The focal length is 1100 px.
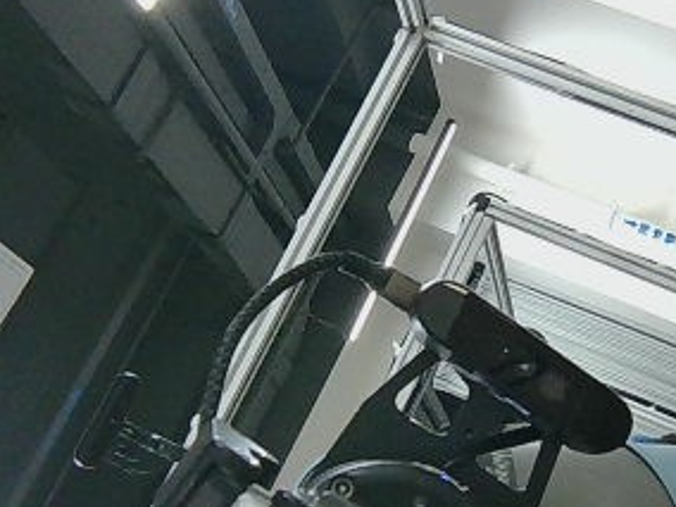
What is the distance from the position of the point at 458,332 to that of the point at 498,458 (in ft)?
0.238

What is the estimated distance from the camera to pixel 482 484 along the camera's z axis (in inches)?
16.85

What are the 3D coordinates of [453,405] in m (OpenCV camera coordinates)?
(0.048, 0.064, 0.455)

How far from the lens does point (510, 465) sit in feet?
1.482

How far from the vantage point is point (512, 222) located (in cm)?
203.5

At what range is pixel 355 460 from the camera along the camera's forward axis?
1.416 ft

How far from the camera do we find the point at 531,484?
426mm

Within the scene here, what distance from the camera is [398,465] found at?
407mm

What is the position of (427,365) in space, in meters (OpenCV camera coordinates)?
(0.035, 0.044, 0.435)

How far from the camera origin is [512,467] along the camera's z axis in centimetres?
45.2

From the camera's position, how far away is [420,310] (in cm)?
42.3

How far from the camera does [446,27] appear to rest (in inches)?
60.61

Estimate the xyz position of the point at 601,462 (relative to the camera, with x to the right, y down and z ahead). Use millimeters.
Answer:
(136, 109, 556)
